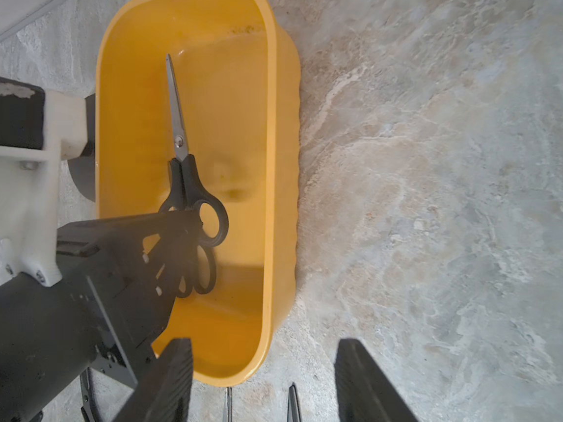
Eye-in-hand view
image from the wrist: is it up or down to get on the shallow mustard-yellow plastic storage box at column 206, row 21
up

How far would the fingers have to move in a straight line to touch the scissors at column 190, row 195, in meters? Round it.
0.16 metres

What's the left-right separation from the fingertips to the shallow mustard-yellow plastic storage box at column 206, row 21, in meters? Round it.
left: 0.05 metres

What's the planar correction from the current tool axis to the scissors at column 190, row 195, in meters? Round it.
left: 0.05 metres; down: 0.04 metres

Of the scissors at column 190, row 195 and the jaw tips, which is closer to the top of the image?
the scissors at column 190, row 195

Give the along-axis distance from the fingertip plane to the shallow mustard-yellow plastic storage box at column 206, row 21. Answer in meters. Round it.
0.22 metres

